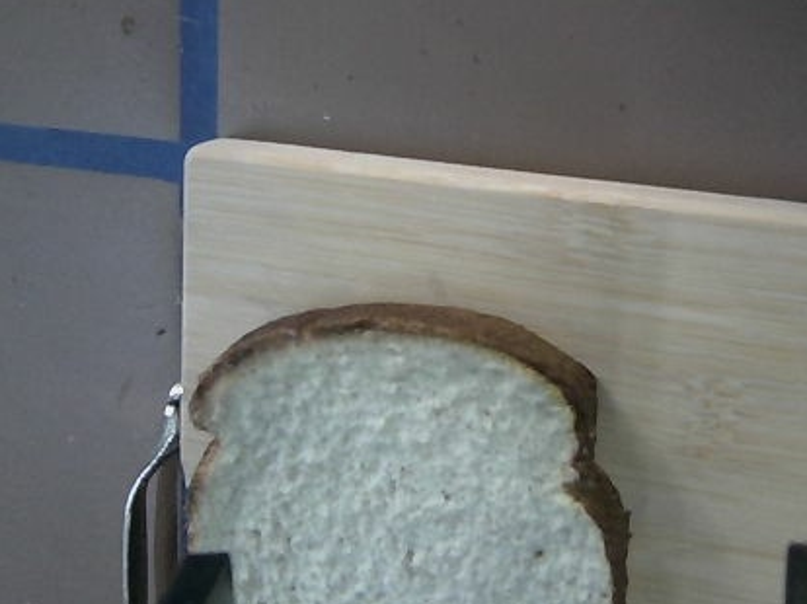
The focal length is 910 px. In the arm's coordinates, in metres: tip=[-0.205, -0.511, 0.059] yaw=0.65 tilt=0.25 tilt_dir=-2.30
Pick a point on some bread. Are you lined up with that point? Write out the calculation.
Bread: pixel (414, 509)
Spot straight below the gripper: (529, 496)
Error right in the picture ≈ -0.026 m
Error up in the picture ≈ -0.006 m
Picture right, in the arm's axes = (cos(yaw), sin(yaw)) = (cos(0.65), sin(0.65)) = (0.796, 0.605)
Picture up, in the arm's axes = (-sin(yaw), cos(yaw)) = (-0.605, 0.796)
Move = error right × picture right + error up × picture up = -0.026 × (0.796, 0.605) + (-0.006) × (-0.605, 0.796) = (-0.017, -0.021) m
New position = tip + move = (-0.205, -0.511) + (-0.017, -0.021) = (-0.222, -0.532) m
Distance to move = √((-0.017)² + (-0.021)²) = 0.027 m
Lined up (within 0.02 m)? 0.027 ≥ 0.02, so no
